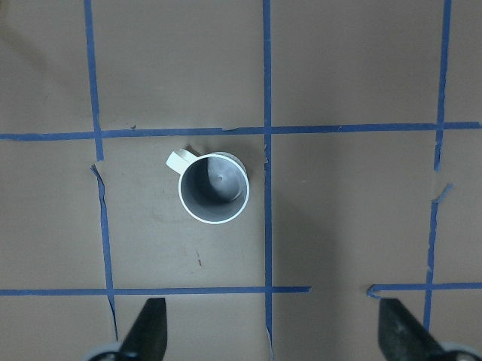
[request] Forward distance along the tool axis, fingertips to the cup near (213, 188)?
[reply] 333 millimetres
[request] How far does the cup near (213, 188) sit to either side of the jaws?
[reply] 54 millimetres left
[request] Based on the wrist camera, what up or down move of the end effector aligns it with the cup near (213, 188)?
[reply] 13 millimetres up
